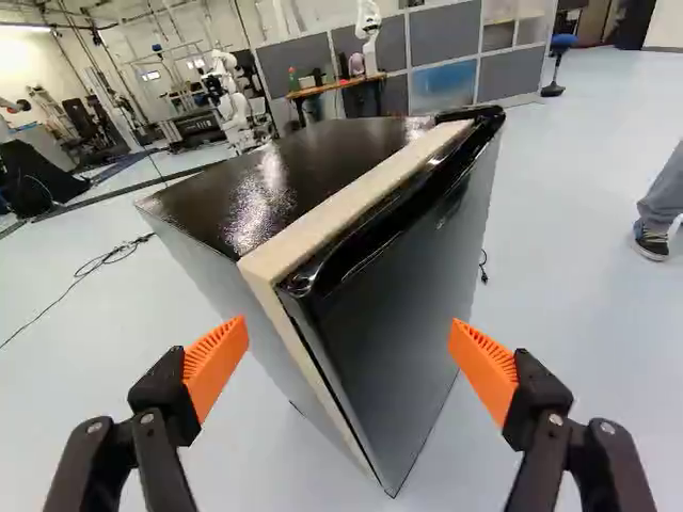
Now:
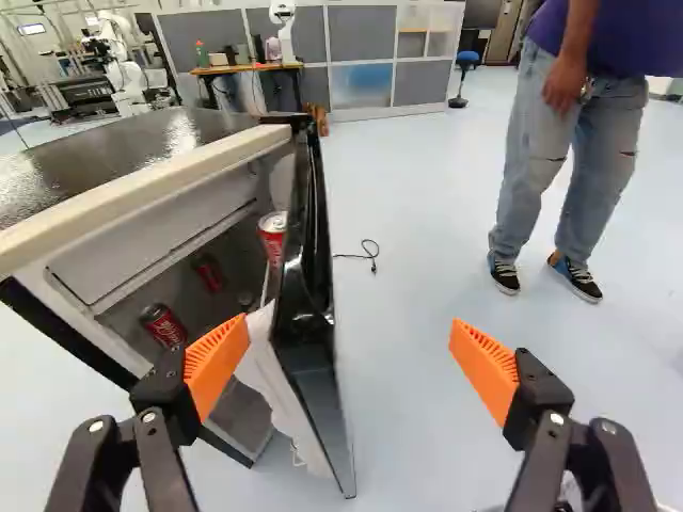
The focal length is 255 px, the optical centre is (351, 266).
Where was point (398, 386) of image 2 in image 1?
hidden
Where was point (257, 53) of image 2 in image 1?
[341, 71]
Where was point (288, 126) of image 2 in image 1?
[472, 120]
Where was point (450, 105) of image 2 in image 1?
[543, 94]
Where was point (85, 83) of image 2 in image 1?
[195, 117]
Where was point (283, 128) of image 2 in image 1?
[470, 122]
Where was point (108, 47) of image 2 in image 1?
[221, 81]
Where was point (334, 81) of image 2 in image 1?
[413, 86]
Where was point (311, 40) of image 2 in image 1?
[392, 49]
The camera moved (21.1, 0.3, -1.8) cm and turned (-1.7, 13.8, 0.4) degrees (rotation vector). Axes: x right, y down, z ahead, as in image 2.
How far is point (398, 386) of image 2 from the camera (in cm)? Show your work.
Same point in image 1: hidden, so can't triangulate
Depth by eye ≈ 86.8 cm
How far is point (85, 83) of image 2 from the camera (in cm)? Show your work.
Same point in image 1: (195, 117)
Lens distortion: too large to triangulate
Depth by eye ≈ 371.5 cm
